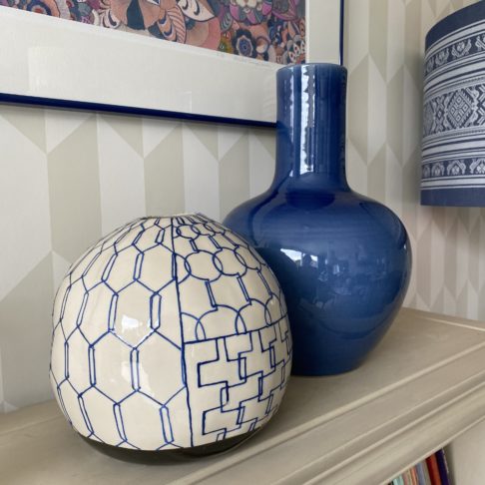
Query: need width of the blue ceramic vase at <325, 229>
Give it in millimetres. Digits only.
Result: 175
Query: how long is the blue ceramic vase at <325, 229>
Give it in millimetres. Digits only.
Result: 310
